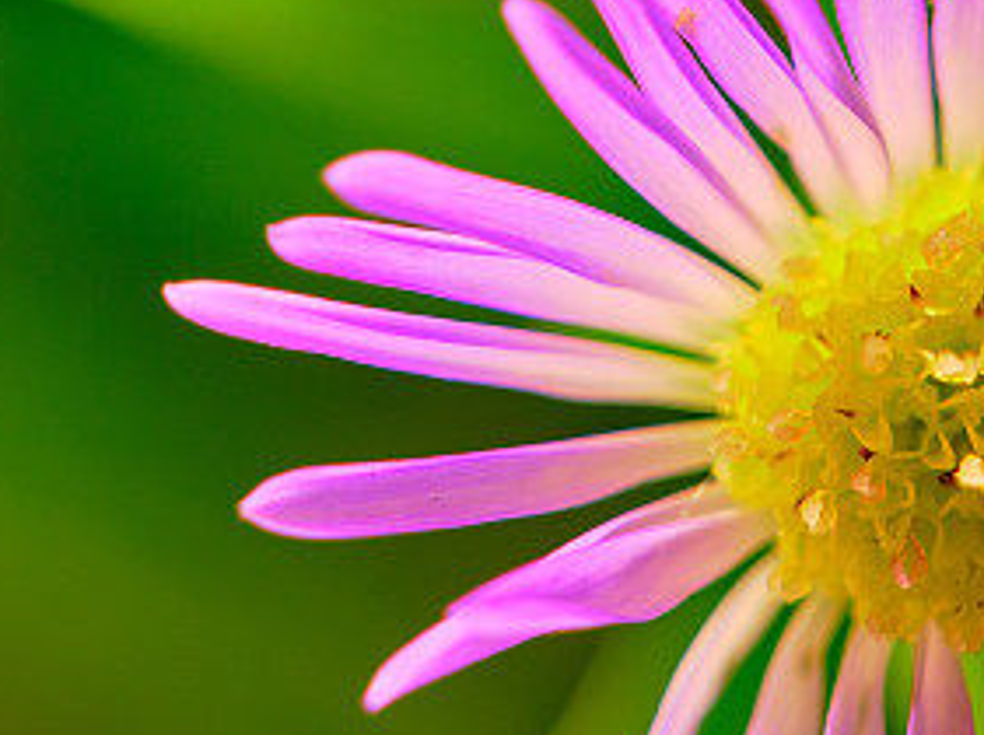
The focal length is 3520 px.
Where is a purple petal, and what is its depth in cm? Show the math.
Pixel: (446, 344)
Endpoints: (166, 295), (712, 393)
Span in the image = √((712 − 166)² + (393 − 295)²) = 555 px
Real span ≈ 1.0 cm
Distance from the camera = focal length × real span / span in the image = 3520 × 1.0 / 555 = 6.3 cm
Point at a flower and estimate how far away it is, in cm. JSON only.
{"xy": [978, 435], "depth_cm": 6.8}
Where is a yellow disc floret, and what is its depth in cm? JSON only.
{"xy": [975, 411], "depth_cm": 6.8}
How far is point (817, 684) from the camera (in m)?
0.069
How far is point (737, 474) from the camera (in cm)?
6.8
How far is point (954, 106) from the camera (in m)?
0.066
